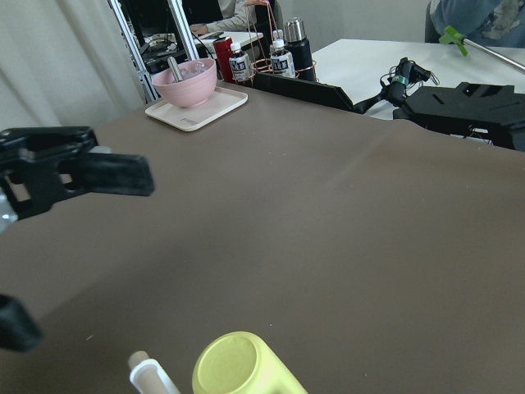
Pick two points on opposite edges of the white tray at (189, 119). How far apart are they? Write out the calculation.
Physical size ~ 26.8 cm
Opposite edges: (160, 120), (247, 98)
Size in pixels = sqrt((247 - 160)**2 + (120 - 98)**2) = 90 px
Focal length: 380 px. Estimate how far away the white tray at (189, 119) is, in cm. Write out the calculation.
Depth = focal length * physical size / size in pixels = 380 * 26.8 / 90 = 113.2 cm
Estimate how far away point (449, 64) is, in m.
1.148
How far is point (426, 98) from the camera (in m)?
0.773
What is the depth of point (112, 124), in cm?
121.0
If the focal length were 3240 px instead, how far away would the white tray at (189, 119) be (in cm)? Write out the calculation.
Depth = focal length * physical size / size in pixels = 3240 * 26.8 / 90 = 964.8 cm
